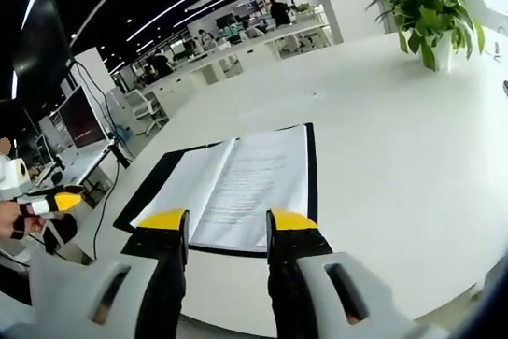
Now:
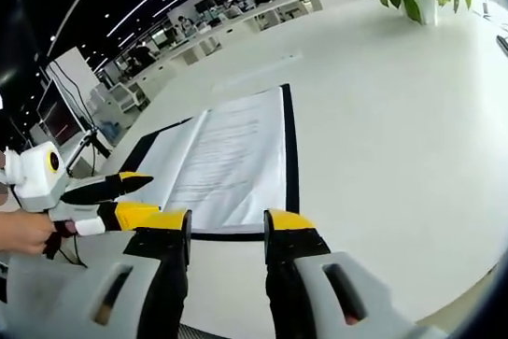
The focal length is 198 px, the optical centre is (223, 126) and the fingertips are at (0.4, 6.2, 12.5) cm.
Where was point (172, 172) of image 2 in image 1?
[203, 194]
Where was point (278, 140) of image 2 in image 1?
[302, 176]
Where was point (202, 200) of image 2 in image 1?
[235, 223]
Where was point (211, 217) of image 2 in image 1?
[245, 237]
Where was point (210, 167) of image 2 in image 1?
[242, 195]
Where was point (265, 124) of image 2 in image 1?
[291, 161]
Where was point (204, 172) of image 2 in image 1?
[236, 198]
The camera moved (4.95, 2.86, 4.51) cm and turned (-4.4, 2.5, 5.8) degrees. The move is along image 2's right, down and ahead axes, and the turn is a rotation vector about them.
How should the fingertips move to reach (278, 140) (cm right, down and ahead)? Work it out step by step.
Same point in image 1: (302, 176)
Lens distortion: too large to triangulate
Depth by eye ≈ 27.3 cm
Right of the camera ≈ 7.9 cm
Down from the camera ≈ 2.0 cm
Offset = (right, down, depth) − fingertips = (7.9, 2.0, 27.3) − (0.4, 6.2, 12.5) = (7.5, -4.2, 14.8) cm
If I closed now, would that point be between the fingertips? no
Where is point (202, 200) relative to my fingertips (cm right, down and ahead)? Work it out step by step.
Same point in image 1: (235, 223)
Lens distortion: too large to triangulate
Depth by eye ≈ 25.5 cm
Right of the camera ≈ -2.8 cm
Down from the camera ≈ 10.1 cm
Offset = (right, down, depth) − fingertips = (-2.8, 10.1, 25.5) − (0.4, 6.2, 12.5) = (-3.2, 3.9, 13.0) cm
If I closed now, would that point be between the fingertips? no
